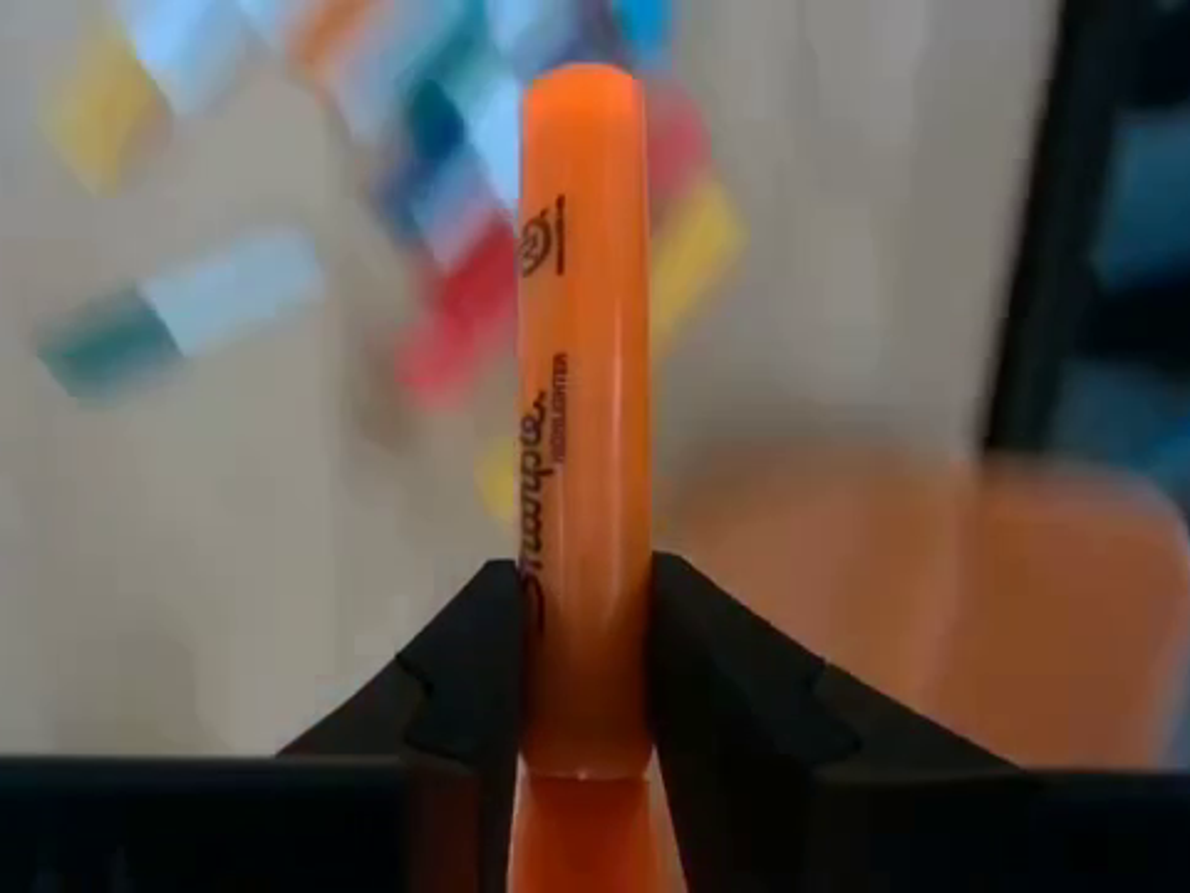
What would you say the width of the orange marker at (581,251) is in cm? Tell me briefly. Around 1.5 cm, I'd say.
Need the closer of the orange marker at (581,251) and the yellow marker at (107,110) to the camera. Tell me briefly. The orange marker, it seems.
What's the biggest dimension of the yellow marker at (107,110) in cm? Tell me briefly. 3.5 cm or so.
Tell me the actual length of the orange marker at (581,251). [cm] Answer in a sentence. My estimate is 8.4 cm.
